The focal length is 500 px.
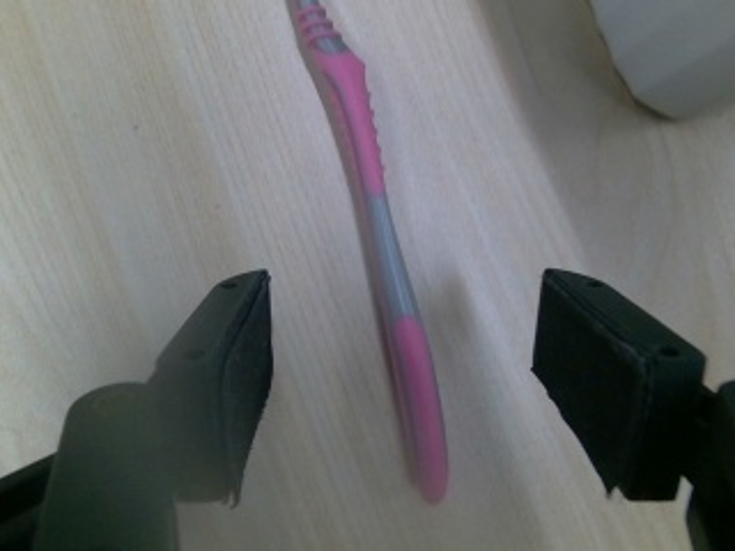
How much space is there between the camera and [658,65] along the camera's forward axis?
4.96 inches

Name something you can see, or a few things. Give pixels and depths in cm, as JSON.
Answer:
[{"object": "pale grey container", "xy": [720, 44], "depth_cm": 10.9}, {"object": "table", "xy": [47, 148], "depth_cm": 12.8}, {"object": "toothbrush", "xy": [380, 242], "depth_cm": 13.5}]

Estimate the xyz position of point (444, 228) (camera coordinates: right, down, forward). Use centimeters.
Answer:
(2.1, -1.3, 13.9)

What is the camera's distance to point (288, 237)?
0.134 m

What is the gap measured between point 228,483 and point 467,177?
0.330ft

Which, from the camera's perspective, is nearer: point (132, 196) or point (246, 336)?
point (246, 336)

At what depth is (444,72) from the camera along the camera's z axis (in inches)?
5.47

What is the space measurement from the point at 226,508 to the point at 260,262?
6.6 centimetres

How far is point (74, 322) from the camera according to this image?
129mm

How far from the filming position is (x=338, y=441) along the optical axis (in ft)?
0.445

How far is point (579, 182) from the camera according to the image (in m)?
0.142

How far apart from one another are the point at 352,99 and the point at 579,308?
80 millimetres

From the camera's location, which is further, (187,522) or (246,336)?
(187,522)

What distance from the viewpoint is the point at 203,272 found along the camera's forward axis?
0.132 meters

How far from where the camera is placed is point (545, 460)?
5.56 inches

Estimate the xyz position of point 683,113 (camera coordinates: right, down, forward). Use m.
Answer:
(0.088, -0.045, 0.139)
